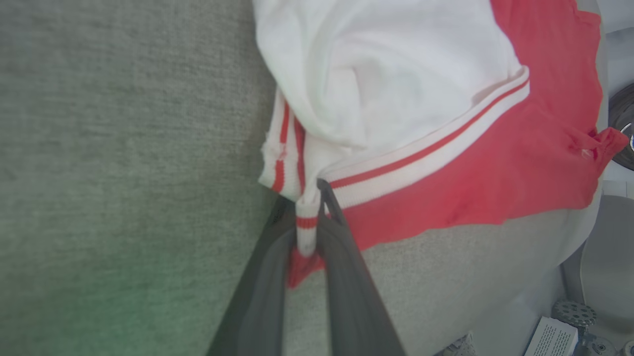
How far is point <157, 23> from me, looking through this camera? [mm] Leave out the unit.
70

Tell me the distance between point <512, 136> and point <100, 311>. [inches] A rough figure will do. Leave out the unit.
9

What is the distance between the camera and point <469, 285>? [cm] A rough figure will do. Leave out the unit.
19

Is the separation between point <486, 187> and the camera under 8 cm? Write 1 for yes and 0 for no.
0

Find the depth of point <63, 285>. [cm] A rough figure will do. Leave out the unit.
7

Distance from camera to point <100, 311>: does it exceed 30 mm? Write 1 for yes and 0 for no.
1

